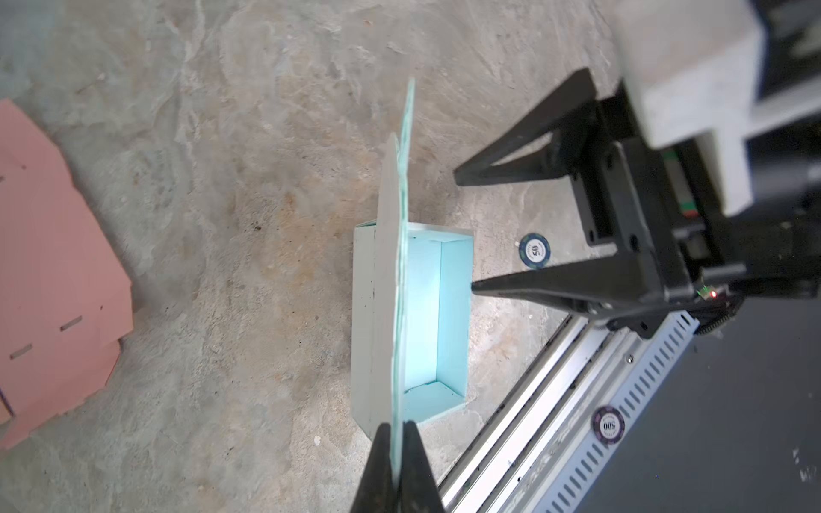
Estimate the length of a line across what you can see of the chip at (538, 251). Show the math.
Physical size ~ 4.1 cm
Opposite edges: (518, 251), (550, 251)
Size in the image = 550 - 518 = 32 px
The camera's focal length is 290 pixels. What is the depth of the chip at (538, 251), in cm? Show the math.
Distance from the camera = focal length * physical size / size in the image = 290 * 4.1 / 32 = 37.2 cm
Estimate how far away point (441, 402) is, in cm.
26.1
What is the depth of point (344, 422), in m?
0.30
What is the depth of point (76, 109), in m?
0.29
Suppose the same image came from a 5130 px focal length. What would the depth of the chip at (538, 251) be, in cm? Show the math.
Distance from the camera = focal length * physical size / size in the image = 5130 * 4.1 / 32 = 657.3 cm
